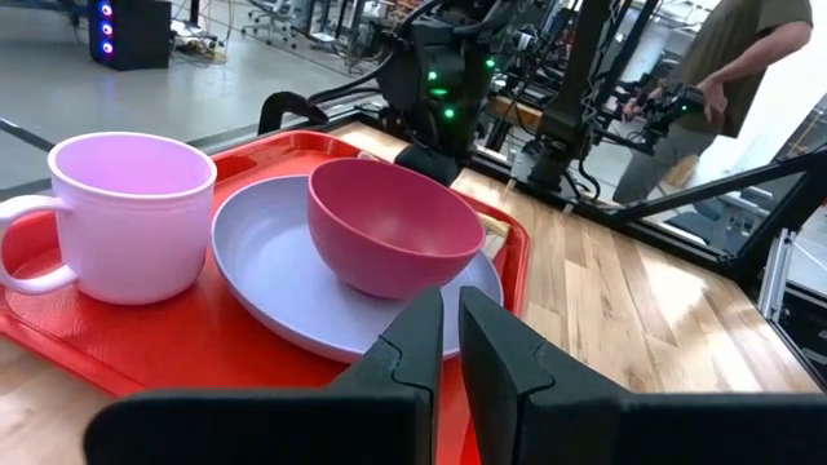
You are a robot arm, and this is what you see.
**From where this photo was taken, how far away is the tray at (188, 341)?**
approx. 27.1 cm

**how far till the fingertips are even with the lavender mug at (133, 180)**
approx. 19.2 cm

**Which side of the fingers is the tray on, and how far over?**
15.9 cm to the left

**Vertical misalignment, gripper frame, to the tray: how much and which way?**
10.1 cm down

**Gripper needs to go left or right to reach the lavender mug?**
left

